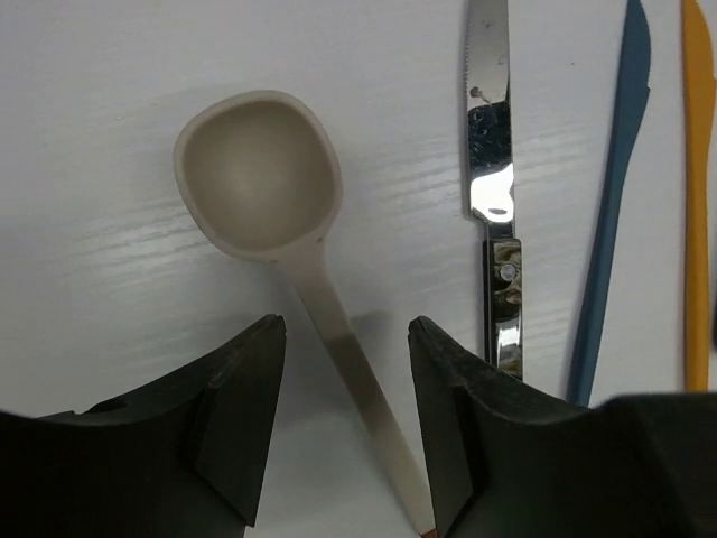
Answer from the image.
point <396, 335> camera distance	16.6 centimetres.
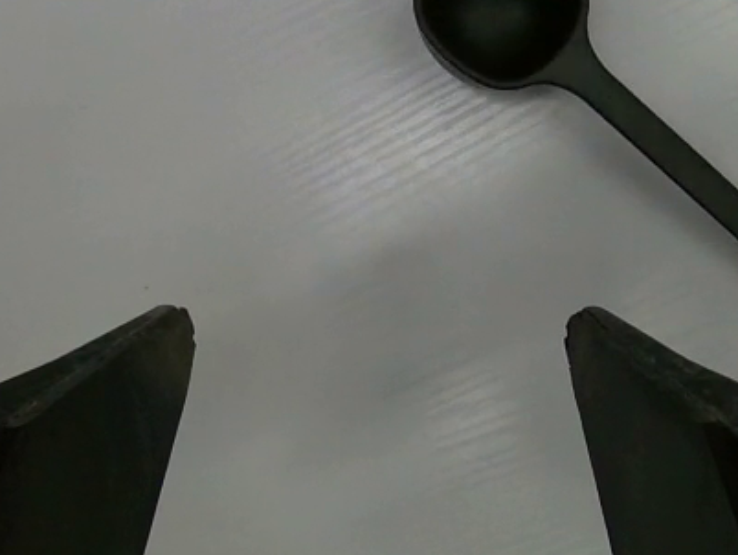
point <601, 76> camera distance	20.0 centimetres.
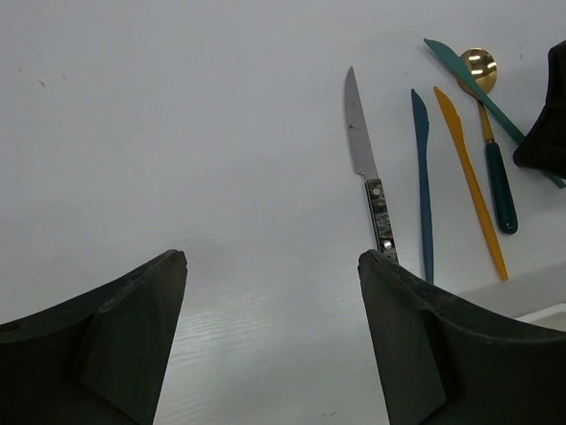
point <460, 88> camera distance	36.3 centimetres.
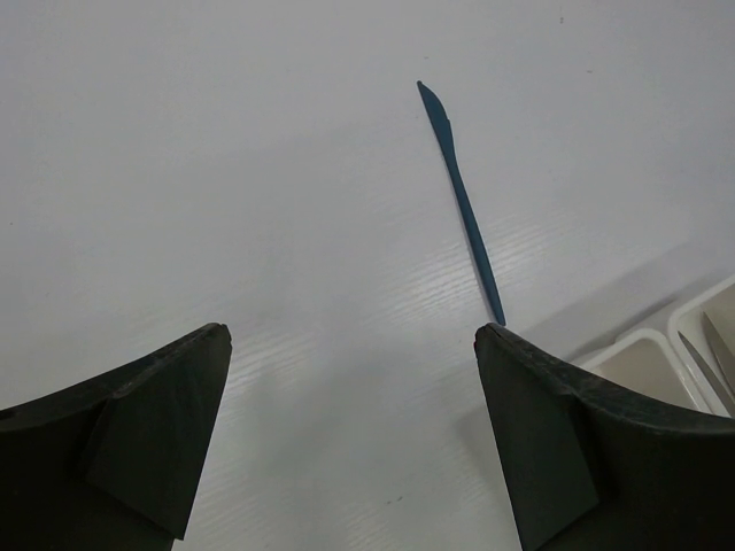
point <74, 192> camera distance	27.7 centimetres.
